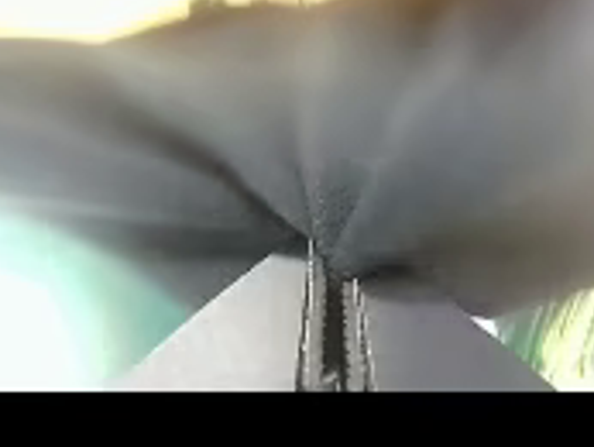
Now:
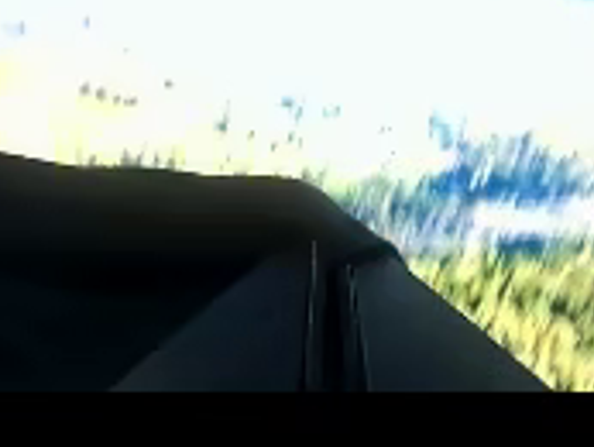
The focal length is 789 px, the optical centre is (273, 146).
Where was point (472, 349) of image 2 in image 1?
on the gripper
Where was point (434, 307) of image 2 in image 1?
on the gripper
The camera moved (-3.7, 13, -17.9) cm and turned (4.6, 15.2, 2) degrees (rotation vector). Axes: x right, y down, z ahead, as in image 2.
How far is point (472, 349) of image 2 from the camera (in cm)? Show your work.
Same point in image 1: it moves with the camera, so can't triangulate
Depth by eye ≈ 10.9 cm
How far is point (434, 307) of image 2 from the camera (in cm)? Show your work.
Same point in image 1: it moves with the camera, so can't triangulate
Depth by eye ≈ 12.5 cm
